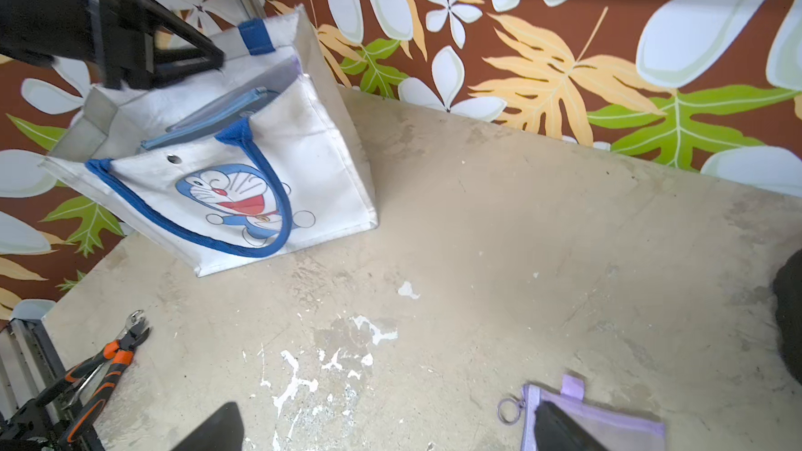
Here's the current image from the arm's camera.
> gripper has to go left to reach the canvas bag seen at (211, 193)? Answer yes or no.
Yes.
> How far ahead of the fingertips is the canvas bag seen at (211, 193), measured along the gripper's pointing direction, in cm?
~30.3 cm.
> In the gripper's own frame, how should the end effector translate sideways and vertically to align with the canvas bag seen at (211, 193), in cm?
22.1 cm to the left, 2.7 cm down.
